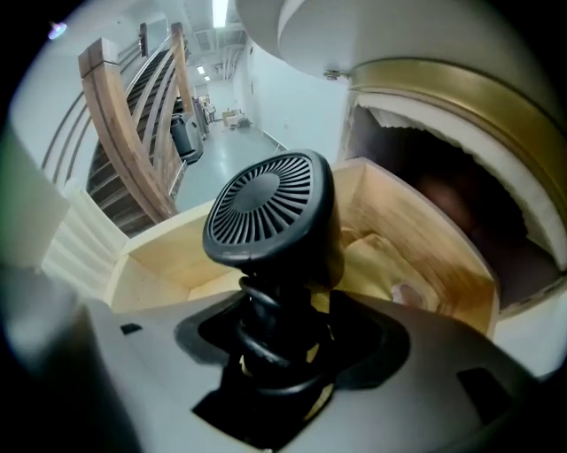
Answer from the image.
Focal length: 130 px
Q1. In terms of distance from the camera, by what margin does the point at 252,154 exceed the point at 165,173? [centimetres] Answer in JSON.
A1. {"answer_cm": 73}

Q2. Work out which of the point at 183,197 and the point at 283,121 is closer to the camera. Answer in JSON.
A2. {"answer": "point at 183,197"}

Q3. Work out how far the point at 280,144 is from the camera's viewpoint. [centimetres] Answer in JSON.
A3. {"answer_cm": 178}

